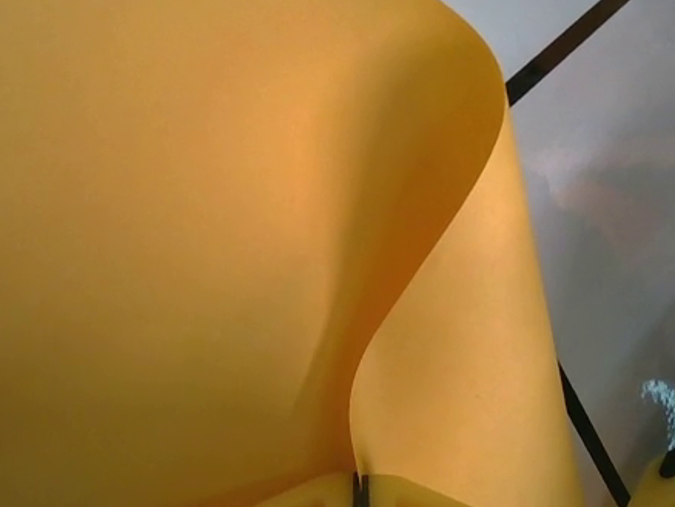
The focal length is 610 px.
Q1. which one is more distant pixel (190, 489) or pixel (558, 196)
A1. pixel (558, 196)

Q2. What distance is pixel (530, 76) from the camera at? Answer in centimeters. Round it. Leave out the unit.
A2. 10

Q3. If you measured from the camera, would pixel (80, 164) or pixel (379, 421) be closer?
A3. pixel (80, 164)

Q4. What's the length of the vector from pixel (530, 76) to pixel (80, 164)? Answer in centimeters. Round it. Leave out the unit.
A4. 7

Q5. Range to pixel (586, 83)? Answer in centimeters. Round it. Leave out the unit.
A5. 11

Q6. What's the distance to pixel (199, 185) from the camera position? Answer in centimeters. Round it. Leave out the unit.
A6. 8

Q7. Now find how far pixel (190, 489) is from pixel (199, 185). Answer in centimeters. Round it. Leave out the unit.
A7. 4

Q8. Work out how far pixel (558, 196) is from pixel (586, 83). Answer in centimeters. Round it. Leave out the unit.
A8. 2

